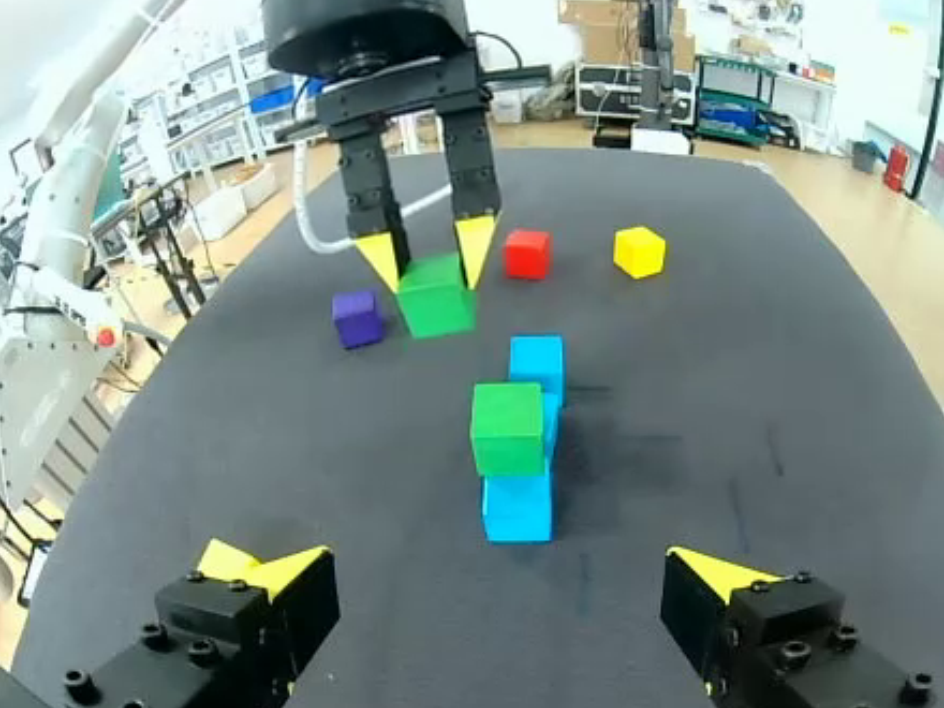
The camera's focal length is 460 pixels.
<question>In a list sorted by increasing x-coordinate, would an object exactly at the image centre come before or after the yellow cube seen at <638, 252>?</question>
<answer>before</answer>
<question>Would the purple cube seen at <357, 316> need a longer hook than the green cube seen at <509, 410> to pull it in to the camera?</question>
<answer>yes</answer>
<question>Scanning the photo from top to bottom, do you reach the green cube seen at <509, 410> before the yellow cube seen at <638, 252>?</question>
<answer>no</answer>
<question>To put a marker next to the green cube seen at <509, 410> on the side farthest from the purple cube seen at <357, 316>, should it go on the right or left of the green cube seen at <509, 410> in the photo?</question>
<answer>right</answer>
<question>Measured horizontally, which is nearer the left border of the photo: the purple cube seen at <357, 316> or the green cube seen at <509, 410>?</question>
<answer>the purple cube</answer>
